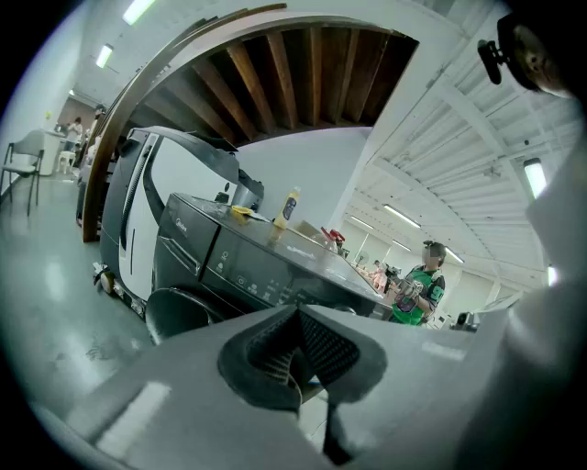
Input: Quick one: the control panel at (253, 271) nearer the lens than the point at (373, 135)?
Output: Yes.
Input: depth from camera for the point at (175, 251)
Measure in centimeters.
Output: 26.2
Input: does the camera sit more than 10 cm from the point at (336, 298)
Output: Yes.
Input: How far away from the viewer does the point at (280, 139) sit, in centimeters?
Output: 146.8
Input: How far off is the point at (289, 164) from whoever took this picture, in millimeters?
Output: 1464
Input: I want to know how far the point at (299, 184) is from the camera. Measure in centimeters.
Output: 146.3
